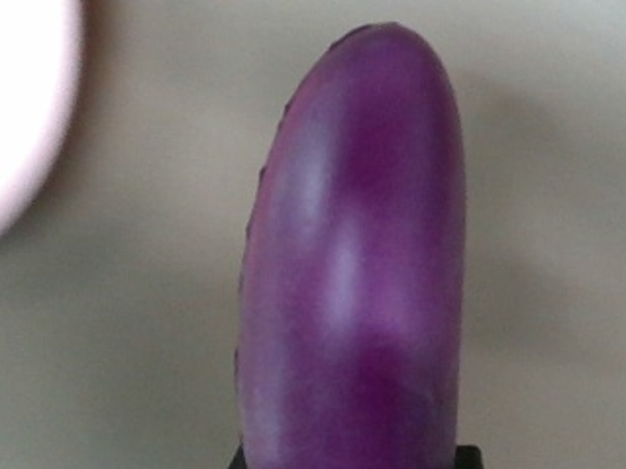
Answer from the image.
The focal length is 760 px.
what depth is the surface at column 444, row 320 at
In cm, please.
12.5
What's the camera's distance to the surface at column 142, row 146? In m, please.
0.261
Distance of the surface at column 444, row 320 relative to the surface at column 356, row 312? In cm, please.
1.7
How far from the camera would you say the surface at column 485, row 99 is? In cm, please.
22.9
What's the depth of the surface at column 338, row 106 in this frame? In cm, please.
12.4
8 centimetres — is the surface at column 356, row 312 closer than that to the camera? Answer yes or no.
No.
